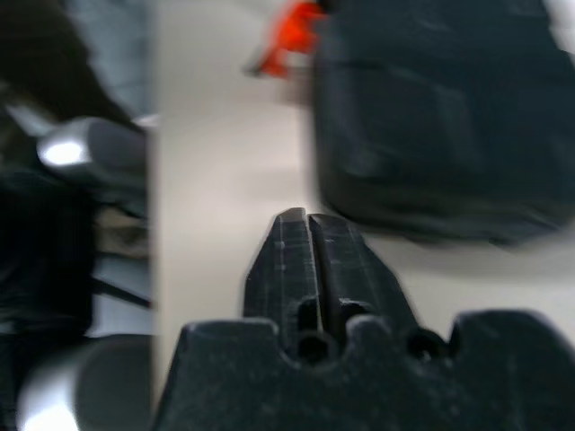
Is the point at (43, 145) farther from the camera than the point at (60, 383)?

yes

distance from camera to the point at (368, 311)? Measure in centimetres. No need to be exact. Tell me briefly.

Maybe 6 centimeters.

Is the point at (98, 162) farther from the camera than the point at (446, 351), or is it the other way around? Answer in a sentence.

The point at (98, 162) sits farther back.

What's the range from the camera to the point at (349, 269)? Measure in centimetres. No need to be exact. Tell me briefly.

Looks like 7 centimeters.

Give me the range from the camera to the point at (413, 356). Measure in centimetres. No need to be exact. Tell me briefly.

Somewhere near 6 centimeters.

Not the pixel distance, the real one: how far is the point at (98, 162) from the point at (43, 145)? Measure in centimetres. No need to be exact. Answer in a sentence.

I get 6 centimeters.

